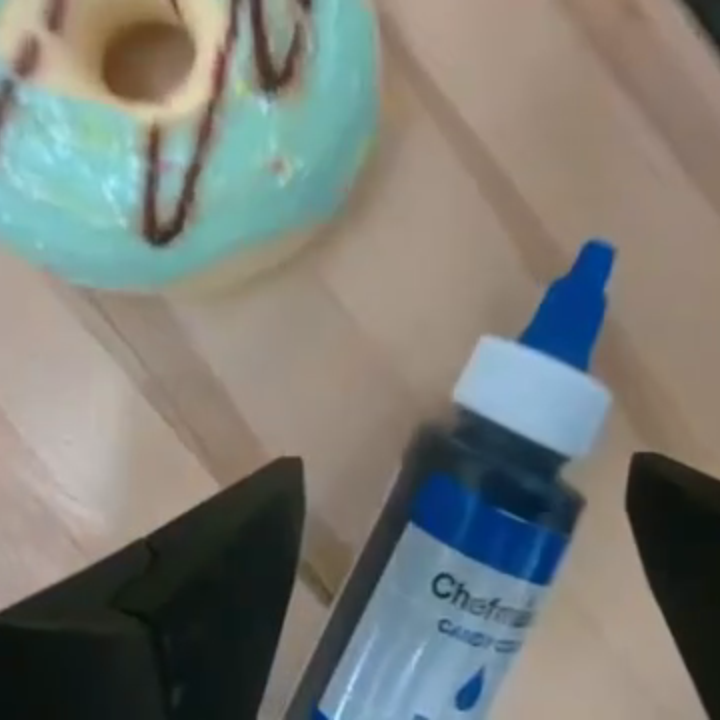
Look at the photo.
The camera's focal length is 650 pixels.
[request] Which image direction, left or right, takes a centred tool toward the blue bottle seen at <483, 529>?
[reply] right
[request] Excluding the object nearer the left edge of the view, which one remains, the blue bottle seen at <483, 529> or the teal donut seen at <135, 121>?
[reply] the blue bottle
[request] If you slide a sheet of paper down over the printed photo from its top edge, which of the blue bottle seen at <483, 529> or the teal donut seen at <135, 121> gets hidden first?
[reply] the teal donut
